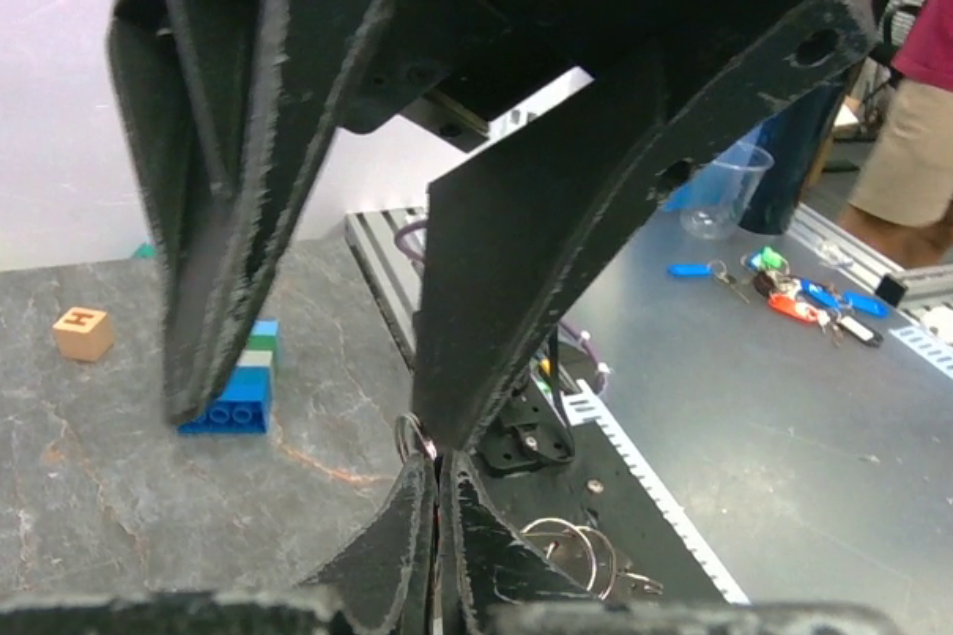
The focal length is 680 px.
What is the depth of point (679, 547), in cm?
44.2
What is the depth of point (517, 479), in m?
0.48
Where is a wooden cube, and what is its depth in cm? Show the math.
Location: (81, 331)
Endpoints: (63, 354), (105, 312)
Size in the image = √((105 - 63)² + (354 - 312)²) = 59 px
True size ≈ 4.6 cm
Distance from the camera = focal length · true size / size in the image = 680 · 4.6 / 59 = 53.0 cm
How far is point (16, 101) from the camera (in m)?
0.58
